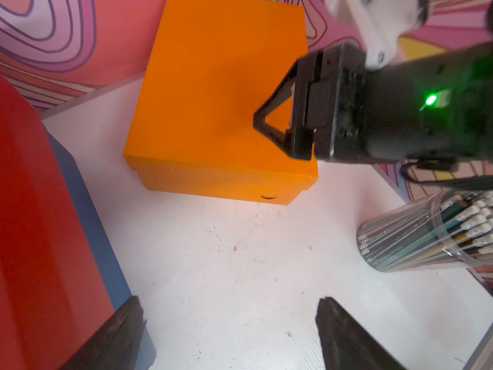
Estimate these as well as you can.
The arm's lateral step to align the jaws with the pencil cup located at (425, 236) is twenty-four centimetres to the right.
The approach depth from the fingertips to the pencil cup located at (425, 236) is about fifteen centimetres.
